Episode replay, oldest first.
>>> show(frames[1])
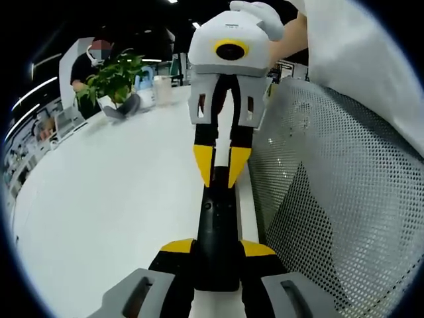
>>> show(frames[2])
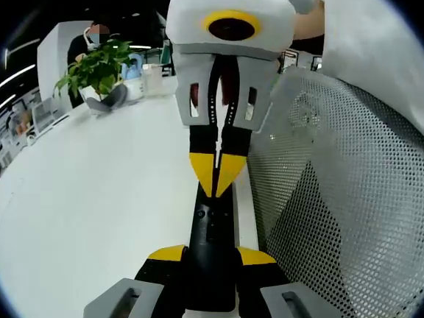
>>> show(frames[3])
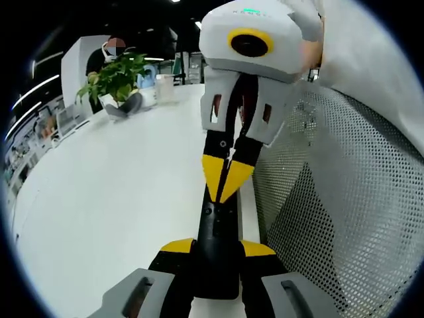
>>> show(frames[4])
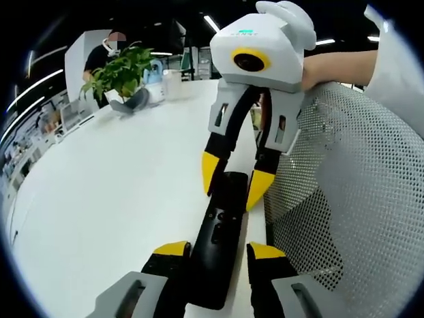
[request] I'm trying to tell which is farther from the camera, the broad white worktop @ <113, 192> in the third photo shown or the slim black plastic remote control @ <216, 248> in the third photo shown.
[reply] the broad white worktop
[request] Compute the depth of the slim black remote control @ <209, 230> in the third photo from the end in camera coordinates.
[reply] 11.9 cm
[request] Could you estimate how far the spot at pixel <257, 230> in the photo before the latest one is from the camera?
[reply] 13.0 cm
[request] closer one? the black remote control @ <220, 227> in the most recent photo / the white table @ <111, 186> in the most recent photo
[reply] the black remote control
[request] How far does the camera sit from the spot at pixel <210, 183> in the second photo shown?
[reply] 13.4 cm
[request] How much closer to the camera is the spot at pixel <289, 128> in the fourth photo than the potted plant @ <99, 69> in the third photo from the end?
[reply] 28.2 cm
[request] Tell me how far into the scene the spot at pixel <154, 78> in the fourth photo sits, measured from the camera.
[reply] 51.5 cm
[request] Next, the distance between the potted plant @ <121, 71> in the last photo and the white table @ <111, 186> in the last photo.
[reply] 51.5 cm
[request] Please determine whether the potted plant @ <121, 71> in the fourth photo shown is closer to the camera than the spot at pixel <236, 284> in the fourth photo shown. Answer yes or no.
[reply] no
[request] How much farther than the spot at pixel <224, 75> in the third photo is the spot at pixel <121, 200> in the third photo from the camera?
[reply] 5.5 cm
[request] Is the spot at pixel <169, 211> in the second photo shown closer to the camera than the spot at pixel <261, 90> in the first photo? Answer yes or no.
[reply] no
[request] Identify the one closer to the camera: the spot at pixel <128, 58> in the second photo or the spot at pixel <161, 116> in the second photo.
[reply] the spot at pixel <161, 116> in the second photo
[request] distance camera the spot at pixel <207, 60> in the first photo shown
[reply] 10.4 cm
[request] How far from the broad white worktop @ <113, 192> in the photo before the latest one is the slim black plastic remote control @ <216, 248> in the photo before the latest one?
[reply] 17.5 cm
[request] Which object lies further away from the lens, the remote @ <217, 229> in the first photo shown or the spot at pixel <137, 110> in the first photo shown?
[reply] the spot at pixel <137, 110> in the first photo shown
